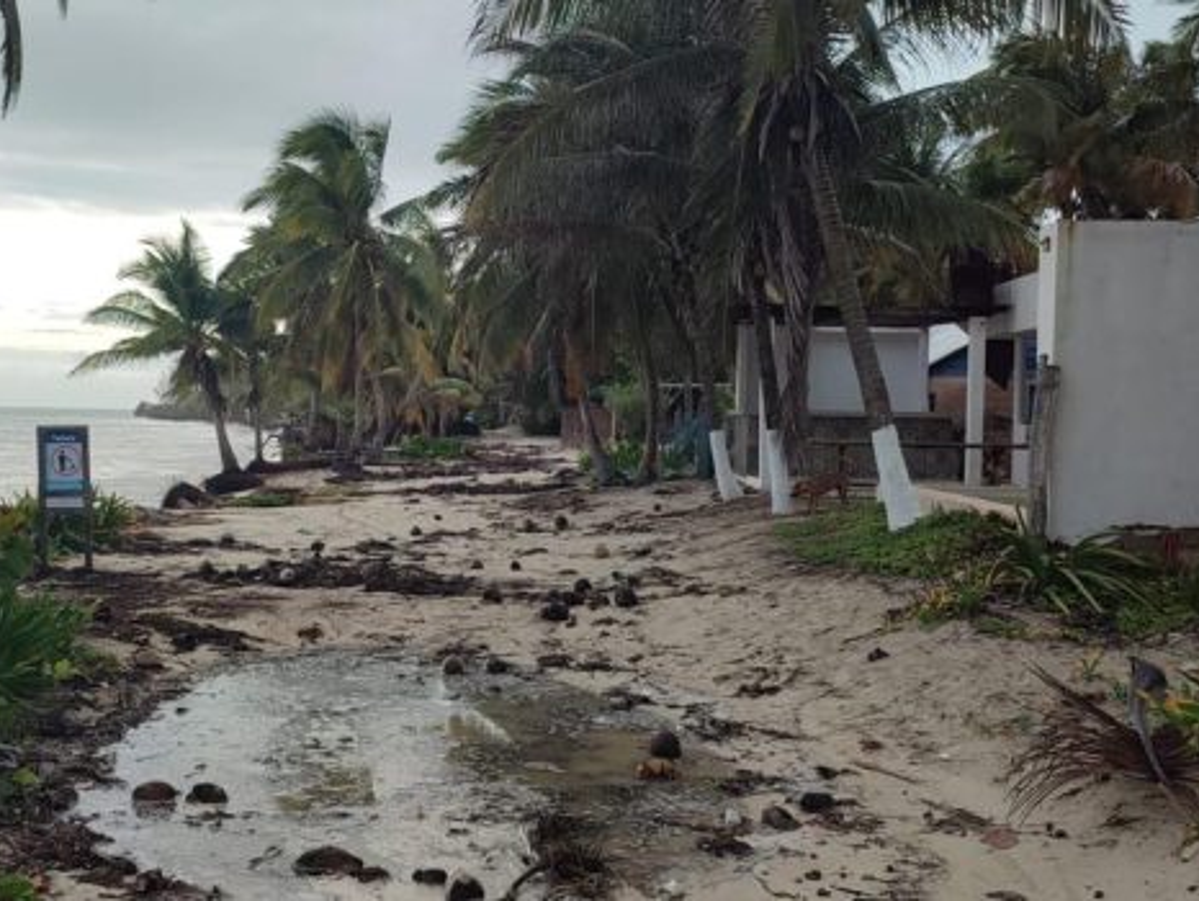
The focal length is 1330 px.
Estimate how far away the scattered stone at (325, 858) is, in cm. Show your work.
Edges: (294, 863), (364, 861)
Actual span ≈ 25.2 cm
Span in the image = √((364 - 294)² + (863 - 861)²) = 70 px
Depth = focal length × actual span / span in the image = 1330 × 25.2 / 70 = 478.8 cm
